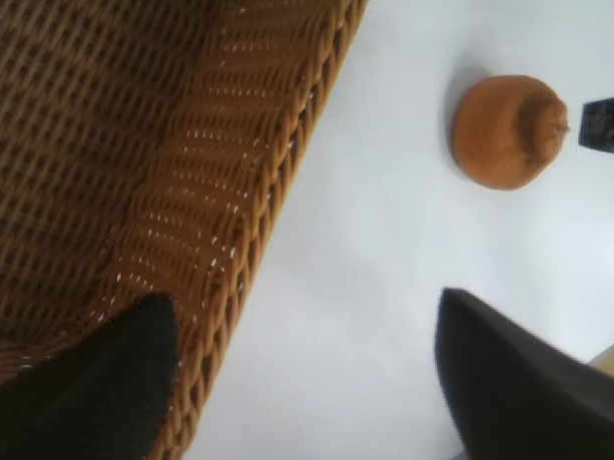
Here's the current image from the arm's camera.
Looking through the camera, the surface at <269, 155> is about 21.4 centimetres away.
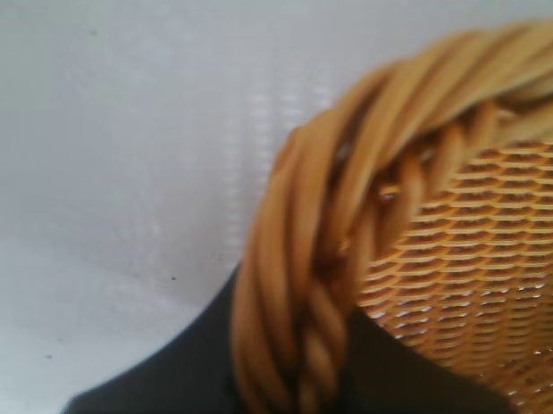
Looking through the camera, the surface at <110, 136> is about 15.9 centimetres away.
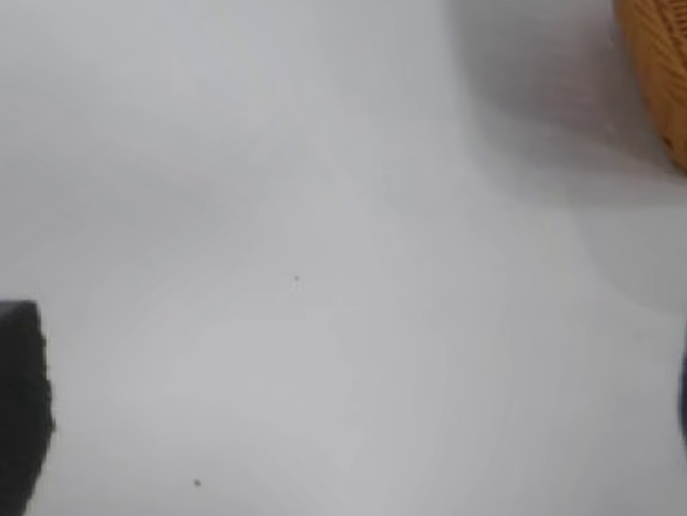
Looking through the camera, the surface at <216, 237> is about 43.9 centimetres away.
